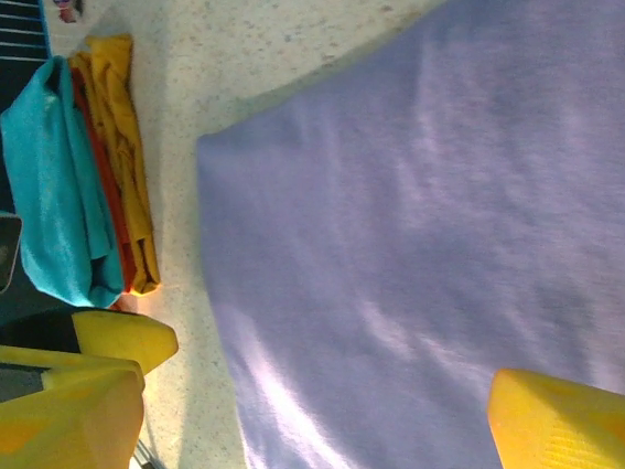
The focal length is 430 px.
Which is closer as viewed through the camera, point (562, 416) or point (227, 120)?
point (562, 416)

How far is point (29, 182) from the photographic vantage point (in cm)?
41.1

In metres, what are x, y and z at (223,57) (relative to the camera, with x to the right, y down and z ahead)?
(-0.051, -0.101, 0.244)

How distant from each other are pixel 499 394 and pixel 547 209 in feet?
0.168

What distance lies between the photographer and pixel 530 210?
0.379 ft

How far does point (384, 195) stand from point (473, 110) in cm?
4.0

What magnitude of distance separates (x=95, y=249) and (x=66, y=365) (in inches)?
7.89

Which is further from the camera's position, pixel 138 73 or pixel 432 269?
pixel 138 73

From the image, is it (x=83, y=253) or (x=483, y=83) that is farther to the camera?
(x=83, y=253)

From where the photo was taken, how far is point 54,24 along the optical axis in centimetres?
52.0

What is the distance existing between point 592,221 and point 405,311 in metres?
0.064

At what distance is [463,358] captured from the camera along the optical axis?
0.437 ft

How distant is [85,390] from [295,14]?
0.570 feet

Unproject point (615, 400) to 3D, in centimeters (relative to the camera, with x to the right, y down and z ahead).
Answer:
(5.2, 2.9, 7.4)

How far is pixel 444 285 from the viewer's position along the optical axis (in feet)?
0.446

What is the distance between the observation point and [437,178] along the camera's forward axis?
0.133 metres

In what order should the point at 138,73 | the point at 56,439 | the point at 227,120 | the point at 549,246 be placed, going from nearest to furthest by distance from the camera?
the point at 56,439
the point at 549,246
the point at 227,120
the point at 138,73

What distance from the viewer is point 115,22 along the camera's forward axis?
36.5 cm

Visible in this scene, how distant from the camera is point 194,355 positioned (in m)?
0.360

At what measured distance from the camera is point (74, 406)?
7.3 centimetres

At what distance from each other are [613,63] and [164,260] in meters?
0.344

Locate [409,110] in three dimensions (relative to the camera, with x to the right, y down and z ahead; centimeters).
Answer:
(3.1, -3.9, 13.6)

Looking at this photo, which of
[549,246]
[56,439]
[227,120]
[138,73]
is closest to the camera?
[56,439]
